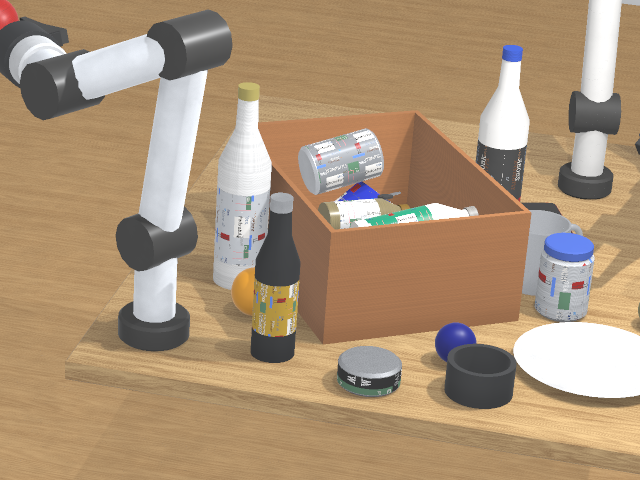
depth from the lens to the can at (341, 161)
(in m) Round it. The camera is 2.8 meters from the can at (341, 161).
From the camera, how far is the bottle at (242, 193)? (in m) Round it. Roughly 2.7 meters.
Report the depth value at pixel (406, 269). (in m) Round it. 2.6 meters from the camera.
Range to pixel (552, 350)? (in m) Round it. 2.7 meters, roughly.
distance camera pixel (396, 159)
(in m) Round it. 3.0 meters.
